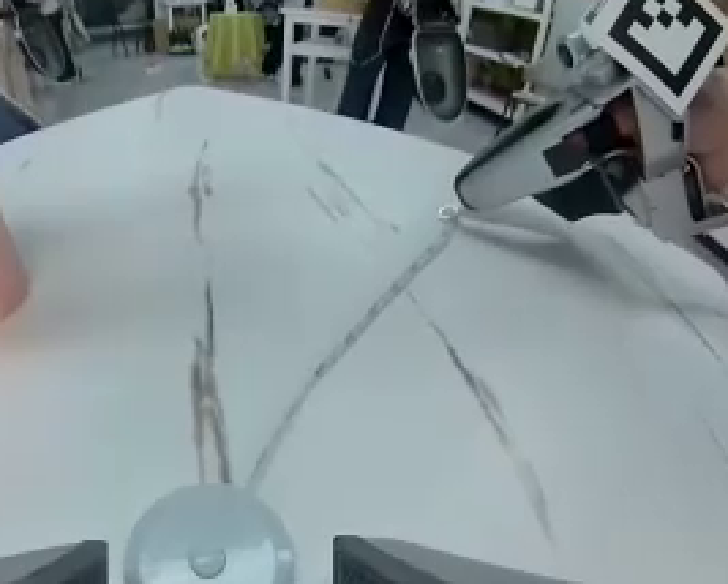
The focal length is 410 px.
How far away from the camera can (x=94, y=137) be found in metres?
0.364

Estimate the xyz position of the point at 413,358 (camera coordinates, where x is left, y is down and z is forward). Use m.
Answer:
(-0.024, 0.031, 0.202)

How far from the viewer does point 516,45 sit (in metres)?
3.671

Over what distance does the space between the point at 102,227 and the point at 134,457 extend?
17.8cm

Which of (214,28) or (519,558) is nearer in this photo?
(519,558)

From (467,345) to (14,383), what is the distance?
220mm

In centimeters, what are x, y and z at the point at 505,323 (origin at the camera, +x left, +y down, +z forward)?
(-8.0, 1.7, 24.1)

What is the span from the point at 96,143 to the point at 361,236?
0.968 ft

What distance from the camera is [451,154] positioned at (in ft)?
1.519

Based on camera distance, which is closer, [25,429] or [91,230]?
[25,429]

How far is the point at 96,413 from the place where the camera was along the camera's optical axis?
0.134m

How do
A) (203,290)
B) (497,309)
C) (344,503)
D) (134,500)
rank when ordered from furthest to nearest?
(497,309)
(203,290)
(344,503)
(134,500)

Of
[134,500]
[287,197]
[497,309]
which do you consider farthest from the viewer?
[287,197]

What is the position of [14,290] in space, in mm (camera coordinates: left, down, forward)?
(176, -5, 161)

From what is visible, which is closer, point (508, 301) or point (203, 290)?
point (203, 290)

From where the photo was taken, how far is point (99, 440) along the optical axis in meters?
0.126

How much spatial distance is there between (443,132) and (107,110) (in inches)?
125.20

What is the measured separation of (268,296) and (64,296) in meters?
0.113

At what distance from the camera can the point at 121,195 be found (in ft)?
0.896

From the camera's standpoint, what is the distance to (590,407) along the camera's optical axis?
8.11 inches

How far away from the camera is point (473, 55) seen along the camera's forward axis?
4108 millimetres

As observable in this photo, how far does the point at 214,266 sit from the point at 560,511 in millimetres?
207

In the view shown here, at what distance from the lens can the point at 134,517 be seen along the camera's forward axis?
0.357 feet
